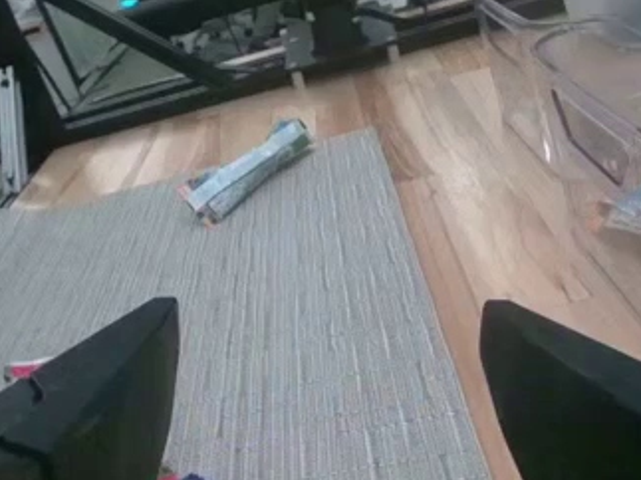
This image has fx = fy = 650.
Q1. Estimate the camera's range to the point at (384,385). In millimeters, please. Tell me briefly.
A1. Along the camera's viewing axis, the point at (384,385) is 308 millimeters out.

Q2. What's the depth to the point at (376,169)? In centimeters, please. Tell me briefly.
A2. Looking through the camera, the point at (376,169) is about 49.4 centimeters away.

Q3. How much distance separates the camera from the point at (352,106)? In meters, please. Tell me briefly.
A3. The range from the camera to the point at (352,106) is 0.615 meters.

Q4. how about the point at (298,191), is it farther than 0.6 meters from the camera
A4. no

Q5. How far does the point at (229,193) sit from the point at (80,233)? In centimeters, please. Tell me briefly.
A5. The straight-line distance between the point at (80,233) and the point at (229,193) is 13.7 centimeters.

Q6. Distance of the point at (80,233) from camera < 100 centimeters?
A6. yes

